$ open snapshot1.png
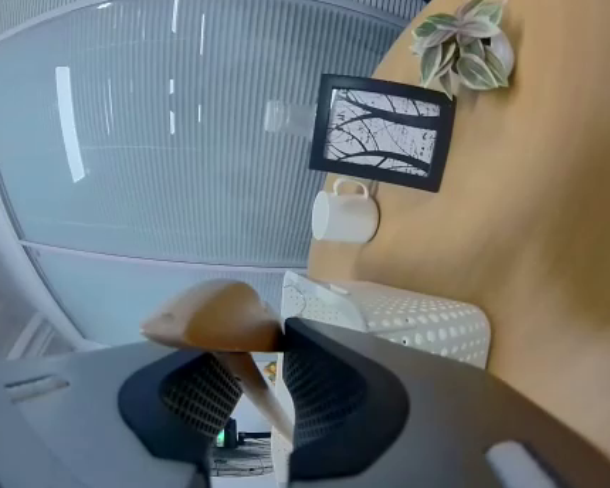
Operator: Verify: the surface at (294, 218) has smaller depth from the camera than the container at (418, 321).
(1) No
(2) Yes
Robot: (1) No
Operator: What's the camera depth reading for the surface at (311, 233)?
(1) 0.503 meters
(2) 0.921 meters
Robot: (2) 0.921 meters
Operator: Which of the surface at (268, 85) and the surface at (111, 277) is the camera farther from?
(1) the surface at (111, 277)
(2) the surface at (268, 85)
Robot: (1) the surface at (111, 277)
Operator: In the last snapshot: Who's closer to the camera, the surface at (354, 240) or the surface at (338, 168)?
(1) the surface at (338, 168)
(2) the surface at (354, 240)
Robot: (1) the surface at (338, 168)
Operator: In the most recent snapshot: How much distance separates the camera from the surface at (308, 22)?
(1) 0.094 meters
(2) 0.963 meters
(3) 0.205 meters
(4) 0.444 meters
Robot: (4) 0.444 meters
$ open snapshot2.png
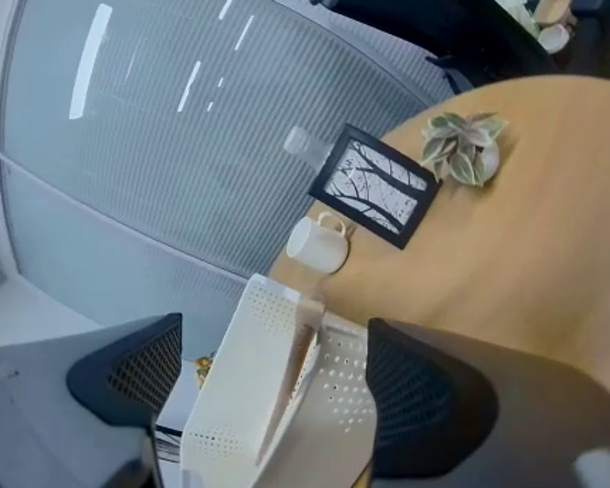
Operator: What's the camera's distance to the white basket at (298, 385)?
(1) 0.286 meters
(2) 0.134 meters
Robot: (2) 0.134 meters
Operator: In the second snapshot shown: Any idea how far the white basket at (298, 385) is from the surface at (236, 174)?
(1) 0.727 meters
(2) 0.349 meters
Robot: (1) 0.727 meters
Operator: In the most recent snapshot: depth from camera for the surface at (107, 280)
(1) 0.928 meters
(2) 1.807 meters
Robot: (1) 0.928 meters
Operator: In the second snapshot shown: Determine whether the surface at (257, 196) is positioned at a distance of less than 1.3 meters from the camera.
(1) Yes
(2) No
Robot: (1) Yes
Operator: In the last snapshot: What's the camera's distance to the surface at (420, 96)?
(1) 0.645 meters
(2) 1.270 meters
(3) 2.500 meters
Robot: (1) 0.645 meters
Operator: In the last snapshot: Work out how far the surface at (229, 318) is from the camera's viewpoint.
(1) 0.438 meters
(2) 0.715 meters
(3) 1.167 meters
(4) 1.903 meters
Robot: (3) 1.167 meters
